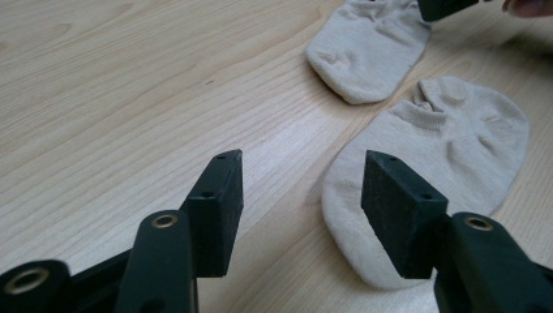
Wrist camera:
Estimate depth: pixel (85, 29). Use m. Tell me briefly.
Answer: The distance between the lens and pixel (85, 29) is 0.215 m.
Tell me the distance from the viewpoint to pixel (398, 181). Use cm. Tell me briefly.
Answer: Pixel (398, 181) sits 7.9 cm from the camera.
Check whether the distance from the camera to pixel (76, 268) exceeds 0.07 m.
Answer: yes
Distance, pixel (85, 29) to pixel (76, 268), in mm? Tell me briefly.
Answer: The direct distance between pixel (85, 29) and pixel (76, 268) works out to 181 mm.
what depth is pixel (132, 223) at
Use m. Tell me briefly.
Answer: In this image, the depth of pixel (132, 223) is roughly 0.142 m.
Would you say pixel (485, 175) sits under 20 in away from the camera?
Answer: yes
